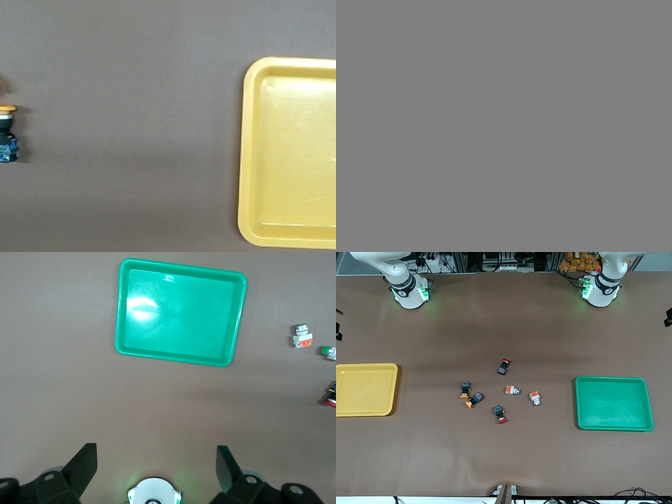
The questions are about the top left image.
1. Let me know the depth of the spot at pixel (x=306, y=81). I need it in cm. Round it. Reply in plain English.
The spot at pixel (x=306, y=81) sits 58 cm from the camera.
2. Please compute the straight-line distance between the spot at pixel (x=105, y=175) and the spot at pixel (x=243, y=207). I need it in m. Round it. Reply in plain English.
The spot at pixel (x=105, y=175) and the spot at pixel (x=243, y=207) are 0.21 m apart.
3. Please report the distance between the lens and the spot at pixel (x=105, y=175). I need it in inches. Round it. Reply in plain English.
In camera coordinates, the spot at pixel (x=105, y=175) has a depth of 25 in.
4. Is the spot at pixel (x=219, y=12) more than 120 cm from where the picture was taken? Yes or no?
No.
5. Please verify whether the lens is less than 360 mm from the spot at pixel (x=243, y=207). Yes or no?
No.
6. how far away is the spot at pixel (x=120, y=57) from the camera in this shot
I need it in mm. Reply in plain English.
The range from the camera to the spot at pixel (x=120, y=57) is 618 mm.
